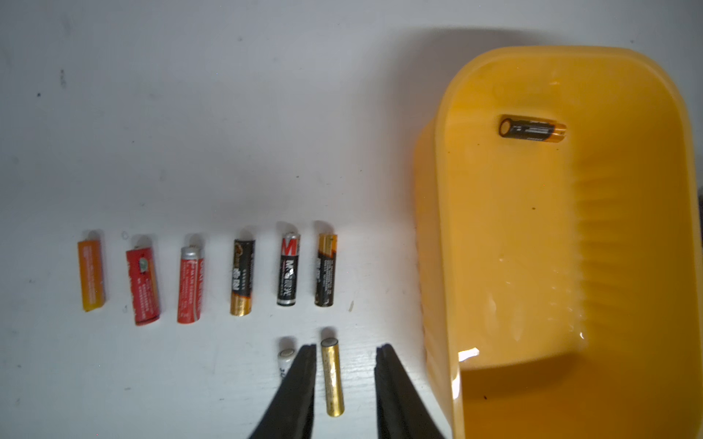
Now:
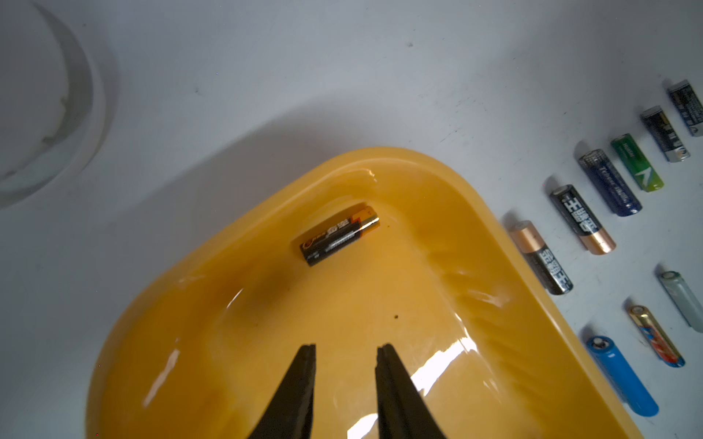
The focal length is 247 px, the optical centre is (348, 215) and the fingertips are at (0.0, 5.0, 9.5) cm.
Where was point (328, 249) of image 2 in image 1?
[526, 131]
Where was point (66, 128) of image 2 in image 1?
out of view
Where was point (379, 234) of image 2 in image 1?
[549, 150]
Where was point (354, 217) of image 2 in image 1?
[551, 123]
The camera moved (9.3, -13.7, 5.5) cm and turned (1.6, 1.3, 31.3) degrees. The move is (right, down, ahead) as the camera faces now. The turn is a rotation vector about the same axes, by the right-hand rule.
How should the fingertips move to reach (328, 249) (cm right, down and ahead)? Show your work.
Same point in image 1: (526, 131)
Lens distortion: small
Corrected for the turn = (526, 131) rotated by (-1.6, -1.3, -31.3) degrees = (450, 63)
Disparity in y = 63 - 249 = -186 px
Pixels from centre = 63 - 215 = -152 px
Depth = (focal length * move down - pixels from centre * move ahead) / disparity = (247 * (-13.7) - (-152) * 5.5) / (-186) = (-3383.9 - (-836)) / (-186) = -2547.9 / (-186) = 13.7 cm
Right of the camera = (x - centre x) * depth / focal length = (328 - 348) * 13.7 / 247 = -1.1 cm
Down from the camera = (y - centre y) * depth / focal length = (249 - 215) * 13.7 / 247 = 1.9 cm
From the fingertips = (right, down, depth) - fingertips = (-1.1, 1.9, 13.7) - (0.0, 5.0, 9.5) = (-1.1, -3.1, 4.2) cm
Between the fingers? no
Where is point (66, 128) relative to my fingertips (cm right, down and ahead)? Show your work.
Same point in image 1: out of view, so can't triangulate
Estimated depth: about 13.4 cm
Right of the camera: about -15.4 cm
Down from the camera: about -4.4 cm
From the fingertips = (right, down, depth) - fingertips = (-15.4, -4.4, 13.4) - (0.0, 5.0, 9.5) = (-15.4, -9.4, 3.9) cm
Between the fingers? no
